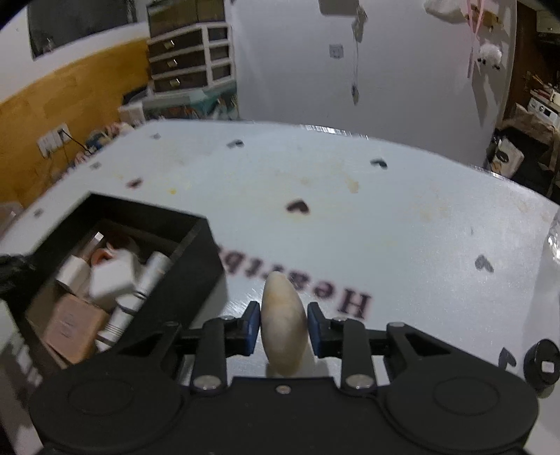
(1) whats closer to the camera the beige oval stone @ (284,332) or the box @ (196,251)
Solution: the beige oval stone
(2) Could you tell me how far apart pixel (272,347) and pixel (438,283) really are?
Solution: approximately 18.8 cm
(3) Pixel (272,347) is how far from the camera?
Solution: approximately 11.9 cm
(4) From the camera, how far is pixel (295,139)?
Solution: approximately 44.8 cm
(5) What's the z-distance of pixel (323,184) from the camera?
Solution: approximately 34.3 cm
